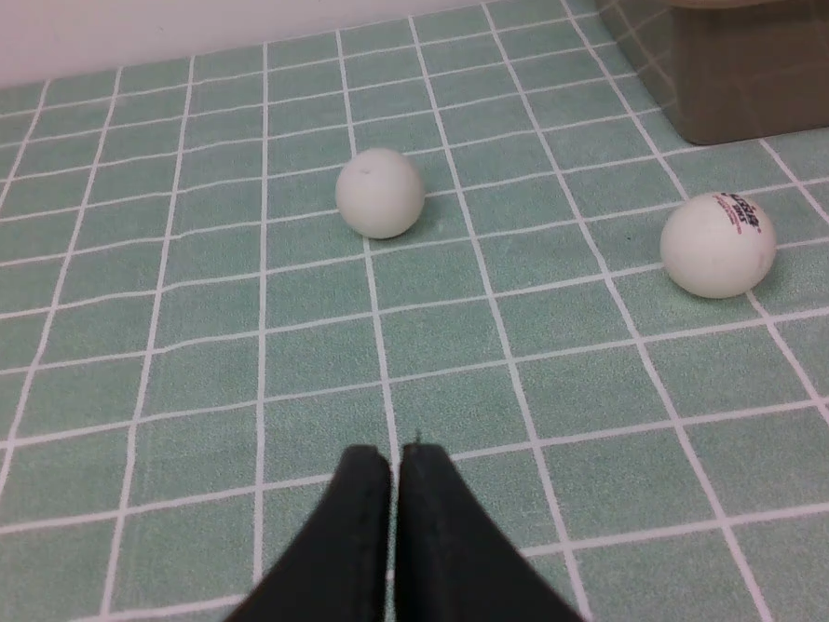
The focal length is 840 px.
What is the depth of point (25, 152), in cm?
49.5
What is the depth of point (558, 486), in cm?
27.2
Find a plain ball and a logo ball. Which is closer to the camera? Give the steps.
Plain ball: at (379, 193), depth ≈ 36.5 cm
Logo ball: at (718, 244), depth ≈ 30.8 cm
Compare the depths: 30.8 < 36.5
Answer: logo ball
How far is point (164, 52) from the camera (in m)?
0.567
